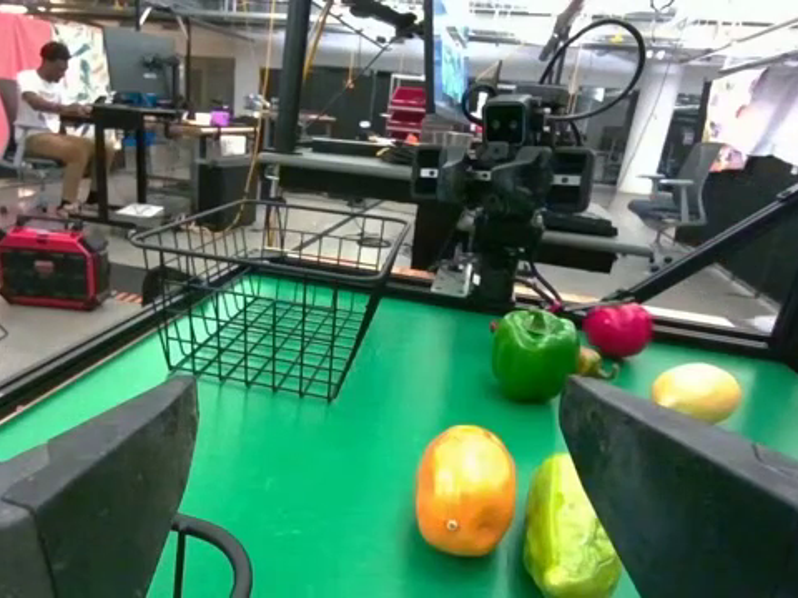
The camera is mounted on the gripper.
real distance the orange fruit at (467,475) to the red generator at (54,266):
3.09 metres
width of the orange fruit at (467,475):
0.06 metres
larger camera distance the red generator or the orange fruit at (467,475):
The red generator
